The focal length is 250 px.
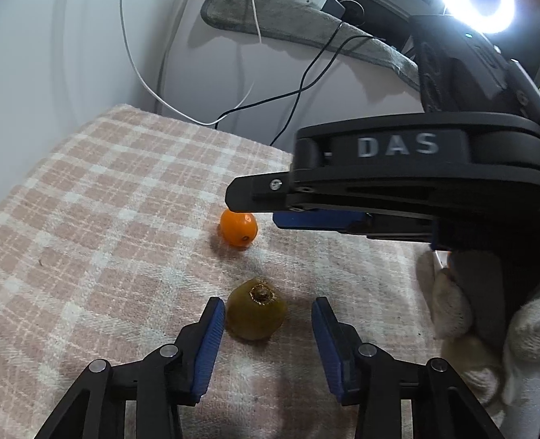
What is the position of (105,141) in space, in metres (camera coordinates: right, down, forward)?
(-0.157, -0.079, 0.193)

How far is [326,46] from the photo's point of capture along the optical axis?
1.027 ft

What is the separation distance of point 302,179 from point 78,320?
125 mm

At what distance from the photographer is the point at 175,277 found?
5.19 inches

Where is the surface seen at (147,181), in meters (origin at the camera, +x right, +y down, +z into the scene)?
(-0.096, -0.031, 0.177)

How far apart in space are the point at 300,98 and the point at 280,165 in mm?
205

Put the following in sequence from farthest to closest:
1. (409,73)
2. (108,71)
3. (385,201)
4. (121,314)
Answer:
(409,73), (108,71), (121,314), (385,201)

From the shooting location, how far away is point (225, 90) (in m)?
0.381

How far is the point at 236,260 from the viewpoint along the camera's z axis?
158 mm

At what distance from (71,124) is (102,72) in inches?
2.81

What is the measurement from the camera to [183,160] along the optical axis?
211mm

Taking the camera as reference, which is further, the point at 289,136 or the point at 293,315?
the point at 289,136

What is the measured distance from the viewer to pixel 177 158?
210 mm

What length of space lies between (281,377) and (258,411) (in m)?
0.024

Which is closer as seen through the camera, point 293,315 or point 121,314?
point 121,314

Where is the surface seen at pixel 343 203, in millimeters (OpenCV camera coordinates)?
(24, -5, 79)

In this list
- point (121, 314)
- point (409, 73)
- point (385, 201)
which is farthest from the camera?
point (409, 73)

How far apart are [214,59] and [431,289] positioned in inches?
17.52

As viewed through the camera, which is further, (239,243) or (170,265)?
(239,243)

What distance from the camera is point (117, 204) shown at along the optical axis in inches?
5.96

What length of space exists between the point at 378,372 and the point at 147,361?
7.3cm

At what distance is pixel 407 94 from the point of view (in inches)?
13.78

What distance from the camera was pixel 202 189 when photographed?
19.2 centimetres
